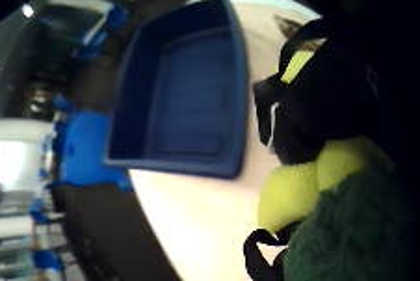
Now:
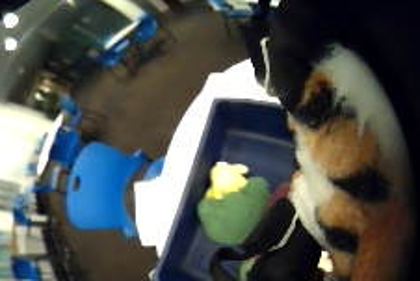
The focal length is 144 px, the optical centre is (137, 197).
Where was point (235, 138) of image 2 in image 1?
[172, 46]
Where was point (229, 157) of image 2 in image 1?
[172, 59]
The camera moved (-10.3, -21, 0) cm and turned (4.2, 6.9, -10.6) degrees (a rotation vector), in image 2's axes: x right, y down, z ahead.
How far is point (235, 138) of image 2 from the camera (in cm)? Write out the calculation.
In image 1: (172, 46)
Lens distortion: too large to triangulate
Estimated depth ≈ 29.1 cm
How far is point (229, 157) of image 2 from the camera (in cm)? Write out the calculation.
In image 1: (172, 59)
Lens distortion: too large to triangulate
Estimated depth ≈ 29.7 cm
